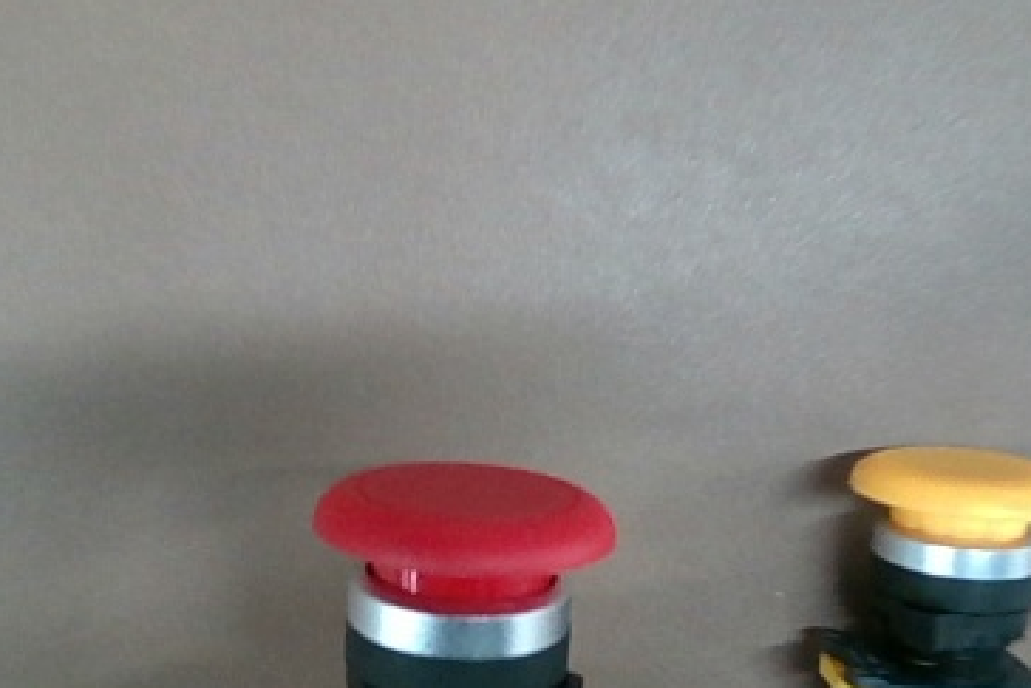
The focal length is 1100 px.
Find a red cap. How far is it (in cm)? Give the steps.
Position in the image: (463, 522)
Edges: (324, 537), (613, 537)
Size in pixels = 613 - 324 = 289 px
Real size ≈ 3.6 cm
Depth = focal length * real size / size in pixels = 1100 * 3.6 / 289 = 13.7 cm
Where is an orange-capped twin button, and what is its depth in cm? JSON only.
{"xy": [958, 666], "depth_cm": 19.4}
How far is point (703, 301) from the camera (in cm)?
21.2
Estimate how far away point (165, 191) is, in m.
0.207
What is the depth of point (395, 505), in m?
0.138
